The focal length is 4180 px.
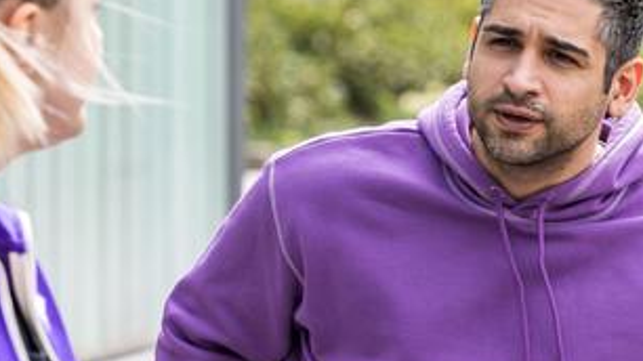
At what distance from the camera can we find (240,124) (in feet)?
42.6

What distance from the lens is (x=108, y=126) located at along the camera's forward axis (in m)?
11.9

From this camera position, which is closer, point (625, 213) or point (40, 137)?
point (40, 137)

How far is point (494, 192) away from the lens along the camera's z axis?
5.51m

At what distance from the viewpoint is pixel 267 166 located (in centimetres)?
563

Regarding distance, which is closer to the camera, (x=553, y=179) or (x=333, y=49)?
(x=553, y=179)

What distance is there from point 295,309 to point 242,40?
7.37m

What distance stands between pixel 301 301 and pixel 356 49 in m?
33.2

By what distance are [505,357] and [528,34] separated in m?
0.43

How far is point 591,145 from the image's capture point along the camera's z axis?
5565 millimetres

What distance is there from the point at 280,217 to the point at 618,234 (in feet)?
1.48

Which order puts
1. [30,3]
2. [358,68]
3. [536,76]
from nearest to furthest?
[30,3], [536,76], [358,68]

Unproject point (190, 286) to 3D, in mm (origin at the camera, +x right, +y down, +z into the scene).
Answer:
(-178, 144, 5662)

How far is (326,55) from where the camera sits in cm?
3851

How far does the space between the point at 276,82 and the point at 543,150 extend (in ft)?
96.6

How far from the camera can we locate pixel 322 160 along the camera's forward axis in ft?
18.4

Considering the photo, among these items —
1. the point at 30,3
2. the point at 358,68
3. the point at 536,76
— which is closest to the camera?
the point at 30,3

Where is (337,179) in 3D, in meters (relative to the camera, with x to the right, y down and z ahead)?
(0.02, 0.00, 5.56)

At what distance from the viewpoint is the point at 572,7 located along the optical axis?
540 cm

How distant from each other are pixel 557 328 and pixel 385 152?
387 mm

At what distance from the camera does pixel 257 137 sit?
33470 millimetres

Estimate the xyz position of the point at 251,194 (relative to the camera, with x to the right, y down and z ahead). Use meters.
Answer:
(-0.09, 0.02, 5.59)

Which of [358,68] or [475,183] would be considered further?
[358,68]
